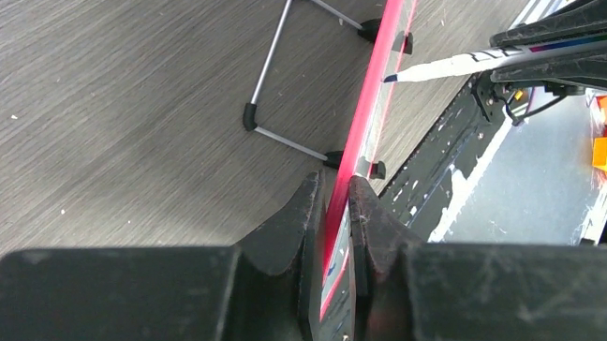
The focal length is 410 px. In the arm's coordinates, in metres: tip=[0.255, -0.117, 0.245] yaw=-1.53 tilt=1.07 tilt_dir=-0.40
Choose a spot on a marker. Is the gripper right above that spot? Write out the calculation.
Marker: pixel (468, 64)
Spot straight below the gripper: (161, 163)
Gap right in the picture ≈ 0.075 m
Gap up in the picture ≈ 0.052 m
Picture right, in the arm's axes = (cos(yaw), sin(yaw)) = (cos(-1.53), sin(-1.53)) = (0.041, -0.999)
Picture up, in the arm's axes = (-sin(yaw), cos(yaw)) = (0.999, 0.041)
Move = gap right × picture right + gap up × picture up = 0.075 × (0.041, -0.999) + 0.052 × (0.999, 0.041) = (0.055, -0.073) m
New position = tip + move = (0.255, -0.117) + (0.055, -0.073) = (0.310, -0.190) m
Distance to move = √(0.055² + (-0.073)²) = 0.091 m
Lined up (within 0.02 m)? 0.091 ≥ 0.02, so no
